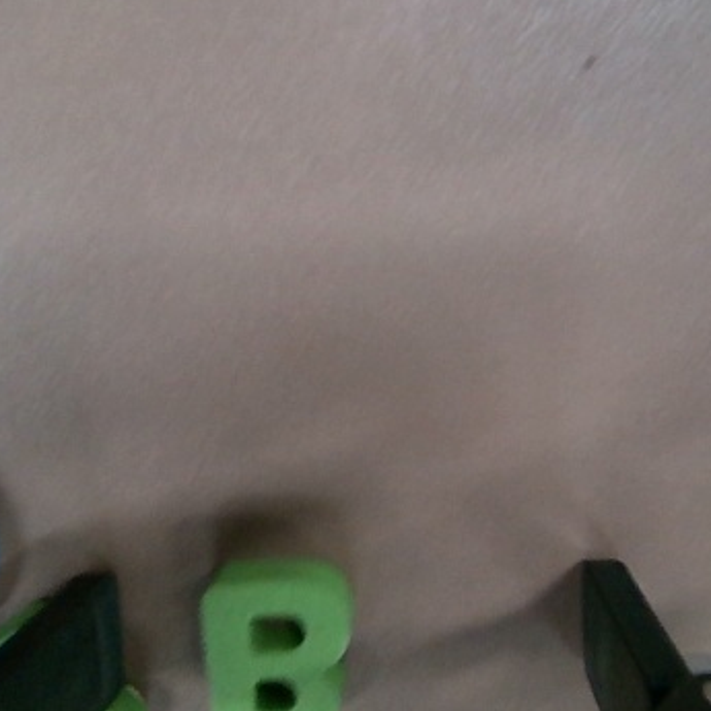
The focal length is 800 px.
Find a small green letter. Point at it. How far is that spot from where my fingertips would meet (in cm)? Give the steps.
Where the fingertips would meet: pixel (348, 580), depth ≈ 16.4 cm
Small green letter: pixel (275, 617), depth ≈ 14.0 cm
Forward = object depth - fingertip depth = 14.0 - 16.4 = -2.4 cm
Right of the fingertips ≈ -1.1 cm
Down from the fingertips ≈ -0.2 cm
Total distance = sqrt(forward^2 + right^2 + down^2) = sqrt((-2.4)^2 + (-1.1)^2 + (-0.2)^2) = 2.6 cm
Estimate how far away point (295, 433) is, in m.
0.137
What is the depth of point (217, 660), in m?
0.135
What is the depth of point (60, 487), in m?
0.138
